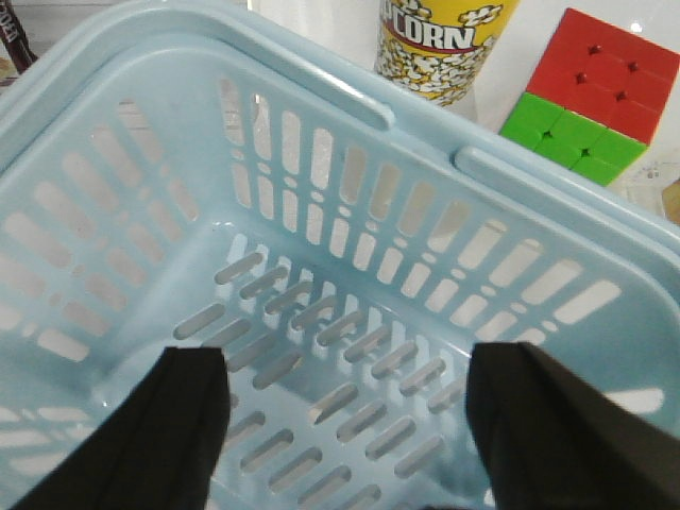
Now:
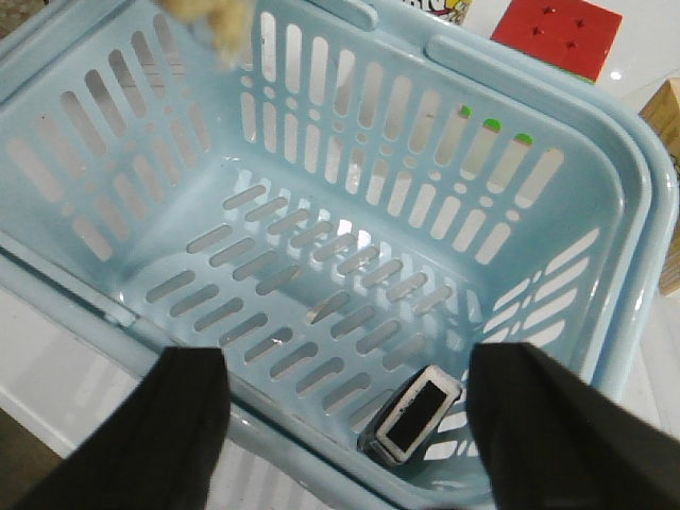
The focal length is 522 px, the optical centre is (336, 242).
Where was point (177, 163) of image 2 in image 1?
[161, 240]
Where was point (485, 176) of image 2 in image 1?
[519, 287]
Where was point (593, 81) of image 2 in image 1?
[646, 145]
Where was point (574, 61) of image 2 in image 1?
[625, 119]
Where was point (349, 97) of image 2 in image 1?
[357, 188]
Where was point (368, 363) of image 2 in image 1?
[378, 472]
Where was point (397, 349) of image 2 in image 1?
[412, 453]
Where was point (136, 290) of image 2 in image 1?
[119, 387]
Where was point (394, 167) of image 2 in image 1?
[410, 257]
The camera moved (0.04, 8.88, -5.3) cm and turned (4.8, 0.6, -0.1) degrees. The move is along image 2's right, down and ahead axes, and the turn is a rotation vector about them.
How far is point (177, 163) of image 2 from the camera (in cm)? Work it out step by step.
Match in image 1: (161, 240)
Lens distortion: small
Corrected for the turn = (161, 240) rotated by (-4.8, -0.6, 0.1) degrees = (154, 284)
Shift in y = 284 − 163 = 121 px
Pixels from centre = 284 − 242 = 42 px
Depth = (focal length × move down − pixels from centre × move ahead) / shift = (522 × 8.88 − 42 × (-5.3)) / 121 = (4635.36 − (-222.6)) / 121 = 4857.96 / 121 = 40.1 cm
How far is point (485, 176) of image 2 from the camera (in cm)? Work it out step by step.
Match in image 1: (519, 287)
Lens distortion: small
Corrected for the turn = (519, 287) rotated by (-4.8, -0.6, 0.1) degrees = (515, 332)
Shift in y = 332 − 176 = 156 px
Pixels from centre = 332 − 242 = 90 px
Depth = (focal length × move down − pixels from centre × move ahead) / shift = (522 × 8.88 − 90 × (-5.3)) / 156 = (4635.36 − (-477)) / 156 = 5112.36 / 156 = 32.8 cm
